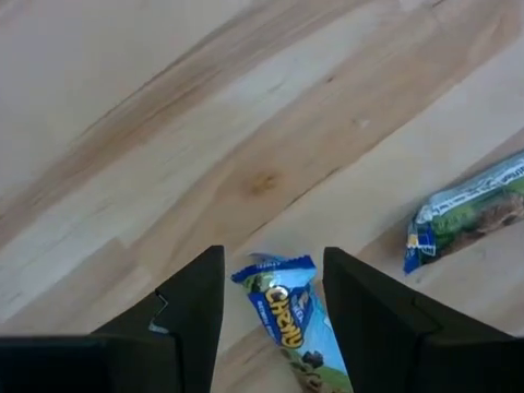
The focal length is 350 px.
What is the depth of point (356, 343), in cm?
8.1
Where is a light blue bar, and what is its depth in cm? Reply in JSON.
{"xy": [289, 323], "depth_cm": 16.7}
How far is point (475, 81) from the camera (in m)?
0.172
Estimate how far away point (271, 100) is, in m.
0.159
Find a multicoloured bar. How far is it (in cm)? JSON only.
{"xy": [497, 201], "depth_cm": 17.1}
